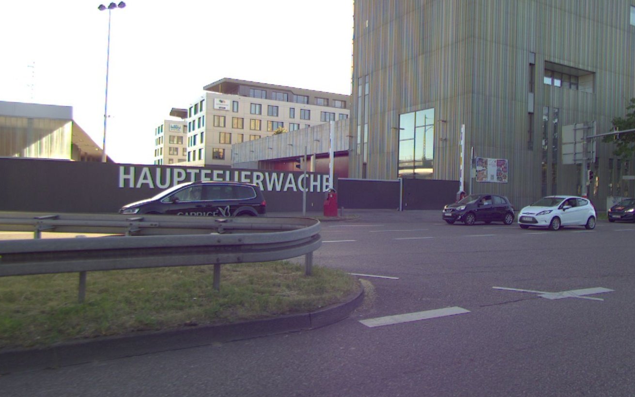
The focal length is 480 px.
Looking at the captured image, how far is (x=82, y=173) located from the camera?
23688 millimetres

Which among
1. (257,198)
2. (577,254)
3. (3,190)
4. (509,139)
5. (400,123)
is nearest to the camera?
(577,254)

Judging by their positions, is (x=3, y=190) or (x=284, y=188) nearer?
(x=3, y=190)

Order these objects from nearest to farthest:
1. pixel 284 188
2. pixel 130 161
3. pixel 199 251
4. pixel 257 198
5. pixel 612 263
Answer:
pixel 199 251 < pixel 612 263 < pixel 257 198 < pixel 130 161 < pixel 284 188

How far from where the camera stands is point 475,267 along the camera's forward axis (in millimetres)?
8290

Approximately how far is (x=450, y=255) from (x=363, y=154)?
3871 cm

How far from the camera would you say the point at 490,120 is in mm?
36497

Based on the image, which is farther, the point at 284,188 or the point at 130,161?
the point at 284,188

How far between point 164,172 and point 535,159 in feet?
97.4

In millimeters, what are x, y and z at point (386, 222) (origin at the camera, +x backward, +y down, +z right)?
(-20548, 1002, 3033)

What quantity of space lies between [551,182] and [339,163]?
24.8m

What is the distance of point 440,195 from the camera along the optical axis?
3498 cm

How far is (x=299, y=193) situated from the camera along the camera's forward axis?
2908 cm

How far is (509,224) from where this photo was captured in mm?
19924

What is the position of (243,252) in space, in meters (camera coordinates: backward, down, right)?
(-5.13, 0.55, -0.78)

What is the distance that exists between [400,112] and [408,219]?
22.5 meters

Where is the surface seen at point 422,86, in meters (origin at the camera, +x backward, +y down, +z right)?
(-40.04, -9.17, 8.98)

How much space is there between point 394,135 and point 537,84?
12865 millimetres

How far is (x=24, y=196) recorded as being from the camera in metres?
22.7

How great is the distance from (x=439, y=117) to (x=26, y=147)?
2825cm

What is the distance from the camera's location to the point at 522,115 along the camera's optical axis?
125 ft

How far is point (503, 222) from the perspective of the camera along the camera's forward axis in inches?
836

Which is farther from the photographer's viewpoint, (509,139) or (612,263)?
(509,139)
